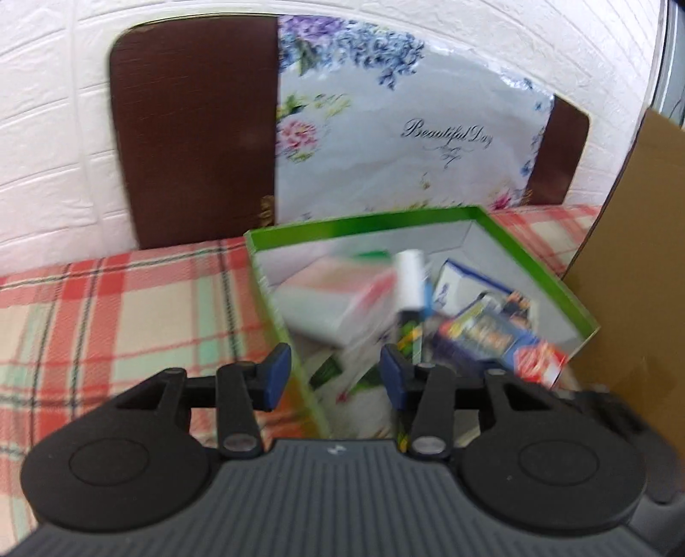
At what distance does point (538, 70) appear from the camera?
1.206 ft

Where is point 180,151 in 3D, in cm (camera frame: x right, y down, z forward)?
(-15.3, -12.5, 27.5)

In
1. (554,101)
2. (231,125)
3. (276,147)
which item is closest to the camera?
(231,125)

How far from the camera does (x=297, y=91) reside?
0.898 ft

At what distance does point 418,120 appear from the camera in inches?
13.63

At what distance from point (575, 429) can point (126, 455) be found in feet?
0.327

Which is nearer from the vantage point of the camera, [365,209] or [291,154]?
[291,154]

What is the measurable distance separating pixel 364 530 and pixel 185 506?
3.0cm

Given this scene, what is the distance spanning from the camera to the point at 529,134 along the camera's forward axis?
427mm

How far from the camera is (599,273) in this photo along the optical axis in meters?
0.233

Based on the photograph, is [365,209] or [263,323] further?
[365,209]

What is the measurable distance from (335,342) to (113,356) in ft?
0.625

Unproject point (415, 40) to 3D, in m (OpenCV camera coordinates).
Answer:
(0.090, -0.264, 0.276)

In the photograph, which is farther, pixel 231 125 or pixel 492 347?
pixel 231 125

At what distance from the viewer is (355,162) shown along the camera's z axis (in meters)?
0.357

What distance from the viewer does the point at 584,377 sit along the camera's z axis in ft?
0.802

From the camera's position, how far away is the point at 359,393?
18.2cm

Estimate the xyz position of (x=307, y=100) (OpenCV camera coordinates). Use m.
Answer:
(-0.027, -0.176, 0.284)

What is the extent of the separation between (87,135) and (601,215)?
0.515 meters

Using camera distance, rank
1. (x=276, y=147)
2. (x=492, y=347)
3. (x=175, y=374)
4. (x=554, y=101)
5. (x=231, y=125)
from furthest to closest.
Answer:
(x=554, y=101) > (x=276, y=147) > (x=231, y=125) > (x=492, y=347) > (x=175, y=374)

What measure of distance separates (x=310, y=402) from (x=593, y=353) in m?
0.284

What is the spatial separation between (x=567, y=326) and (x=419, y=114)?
29.0 centimetres

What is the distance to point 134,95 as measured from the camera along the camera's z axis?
220 mm
